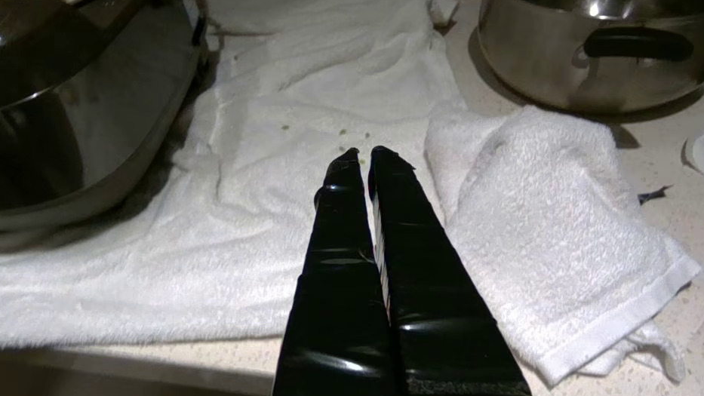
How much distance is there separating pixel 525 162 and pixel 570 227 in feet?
0.177

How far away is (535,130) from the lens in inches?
14.30

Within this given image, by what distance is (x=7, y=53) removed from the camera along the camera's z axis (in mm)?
301

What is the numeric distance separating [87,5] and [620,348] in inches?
18.58

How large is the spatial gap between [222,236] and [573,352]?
0.276 m

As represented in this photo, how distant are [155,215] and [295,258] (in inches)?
5.53

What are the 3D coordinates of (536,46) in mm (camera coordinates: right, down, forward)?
(173, -143, 460)

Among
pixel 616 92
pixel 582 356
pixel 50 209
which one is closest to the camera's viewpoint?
pixel 582 356

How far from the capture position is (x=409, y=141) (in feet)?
1.544

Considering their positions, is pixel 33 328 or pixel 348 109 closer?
pixel 33 328

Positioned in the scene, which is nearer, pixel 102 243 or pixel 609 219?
pixel 609 219

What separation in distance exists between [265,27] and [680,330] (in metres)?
0.558

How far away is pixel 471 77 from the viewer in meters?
0.553

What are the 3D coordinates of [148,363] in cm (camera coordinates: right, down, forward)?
(-15.3, 12.5, 35.9)

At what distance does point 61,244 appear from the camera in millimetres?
425

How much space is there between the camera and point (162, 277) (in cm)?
39.1

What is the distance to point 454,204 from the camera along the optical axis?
15.68 inches

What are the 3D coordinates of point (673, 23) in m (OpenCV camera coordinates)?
(0.263, -0.143, 0.400)

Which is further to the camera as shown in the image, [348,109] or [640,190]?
[348,109]

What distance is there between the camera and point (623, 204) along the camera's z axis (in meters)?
0.356

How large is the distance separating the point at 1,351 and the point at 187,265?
156mm

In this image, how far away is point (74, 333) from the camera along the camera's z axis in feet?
1.200

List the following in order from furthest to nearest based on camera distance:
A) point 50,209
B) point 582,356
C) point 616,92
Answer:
point 616,92 > point 50,209 > point 582,356
